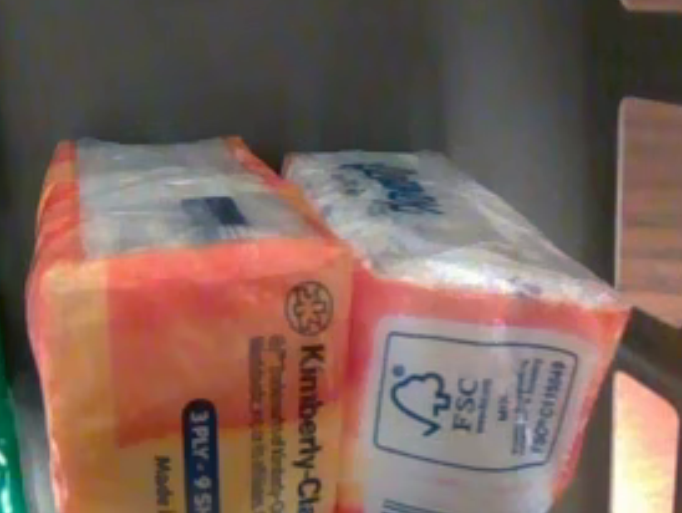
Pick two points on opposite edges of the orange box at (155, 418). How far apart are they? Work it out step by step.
True size ~ 2.3 cm
Edge pixels: (48, 418), (339, 418)
Size in pixels = 339 - 48 = 291 px
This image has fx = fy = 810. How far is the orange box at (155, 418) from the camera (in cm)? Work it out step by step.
Distance = focal length * true size / size in pixels = 810 * 2.3 / 291 = 6.4 cm
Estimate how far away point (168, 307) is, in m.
0.061
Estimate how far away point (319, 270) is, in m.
0.063
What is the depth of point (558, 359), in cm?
6.3
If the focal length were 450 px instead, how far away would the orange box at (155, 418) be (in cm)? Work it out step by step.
Distance = focal length * true size / size in pixels = 450 * 2.3 / 291 = 3.6 cm
